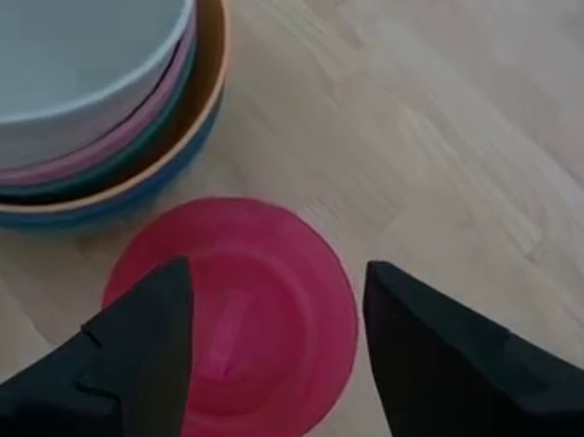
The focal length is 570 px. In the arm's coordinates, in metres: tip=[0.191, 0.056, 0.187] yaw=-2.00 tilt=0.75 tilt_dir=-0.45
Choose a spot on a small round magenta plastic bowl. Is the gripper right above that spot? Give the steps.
Small round magenta plastic bowl: at (233, 319)
Where the gripper would land: (232, 371)
Error right in the image ≈ 0.000 m
Error up in the image ≈ 0.026 m
Image right, in the arm's axes = (cos(yaw), sin(yaw)) = (cos(-2.00), sin(-2.00)) = (-0.416, -0.909)
Image up, in the arm's axes = (-sin(yaw), cos(yaw)) = (0.909, -0.416)
Move = error right × image right + error up × image up = 0.000 × (-0.416, -0.909) + 0.026 × (0.909, -0.416) = (0.024, -0.011) m
New position = tip + move = (0.191, 0.056) + (0.024, -0.011) = (0.215, 0.045) m
Distance to move = √(0.024² + (-0.011)²) = 0.026 m
Lined up (within 0.02 m)? 0.026 ≥ 0.02, so no
